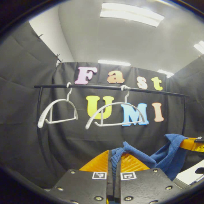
(1) Estimate depth: the black rail @ x=111, y=87.
Solution: around 0.435 m
(2) Looking at this photo, what's the depth of point x=51, y=101?
Solution: around 1.092 m
(3) Depth of point x=165, y=48 from the viewer?
Solution: around 1.521 m
(4) Distance of point x=46, y=148 from the lens?
Solution: around 0.819 m
(5) Say whether point x=105, y=74 sits closer to the lens than point x=38, y=78 does. (Y/N)
Solution: N
(6) Is the distance from the camera to point x=110, y=35 greater than the distance to point x=114, y=92? (Y/N)
Solution: Y
